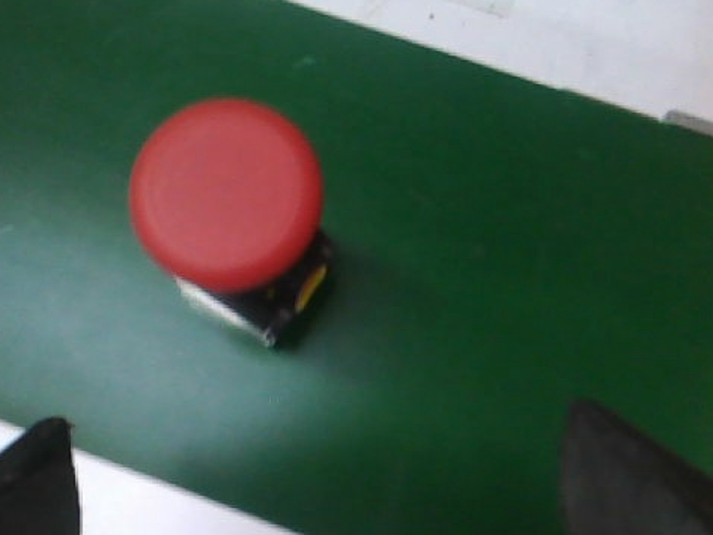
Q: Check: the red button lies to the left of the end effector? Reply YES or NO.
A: YES
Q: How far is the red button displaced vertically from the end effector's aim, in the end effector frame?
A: Up 3.7 cm
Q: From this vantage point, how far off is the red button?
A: Approx. 14.0 cm
